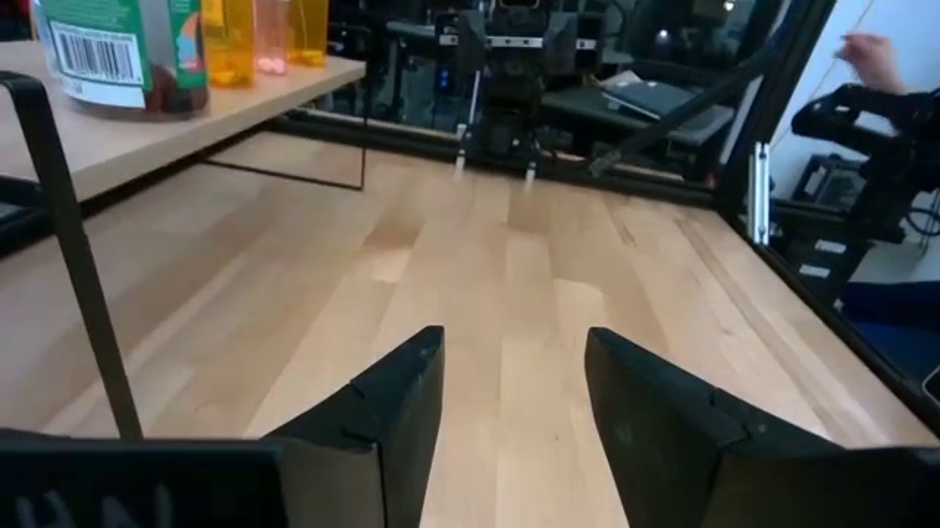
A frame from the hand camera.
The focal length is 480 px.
Operator: How far away along the pointing direction is the thin black leg near (27, 93) from the gripper fingertips, in millimeters?
Robot: 61
Operator: Gripper needs to face the thin black leg near (27, 93). What's the shift across and up/down, in millimeters? Use signs: + is right and down.
Robot: (-151, -57)
